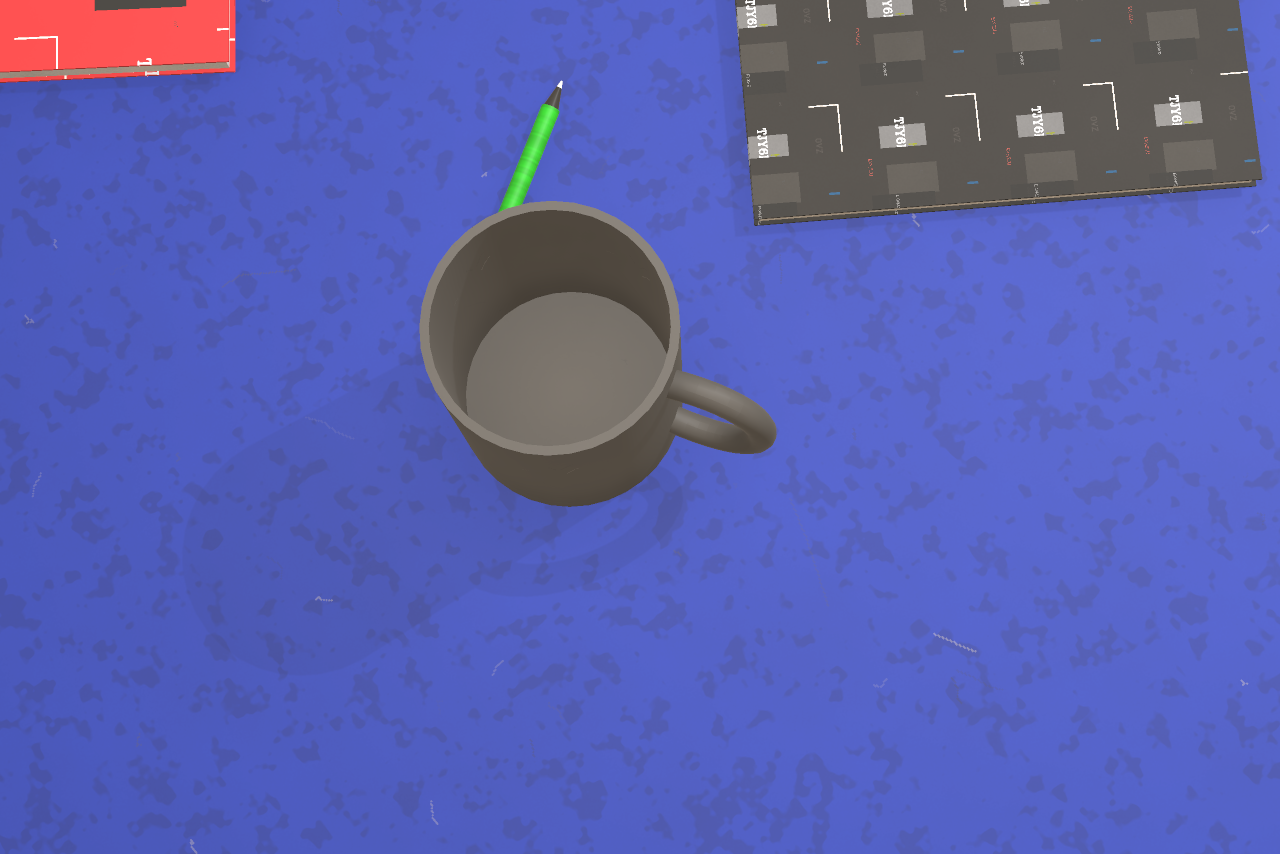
### So how far is the point at [958, 709] from the mug seen at [569, 356] (centimeters)?
19.1

### What's the z-distance of the mug seen at [569, 356] from the camera (centimeters)?
77.5

### Range to the point at [1033, 514] (centimeters)?
76.3

### please estimate depth for the point at [131, 662]
(in centimeters)
76.3

### For this image, determine the depth of the point at [958, 709]. (in centimeters)
75.1

### What depth would a depth sensor at the camera report for the point at [691, 328] (centimeters)?
77.9

### How far is the point at [607, 472] from where the picture was taken (centimeters)?
71.3

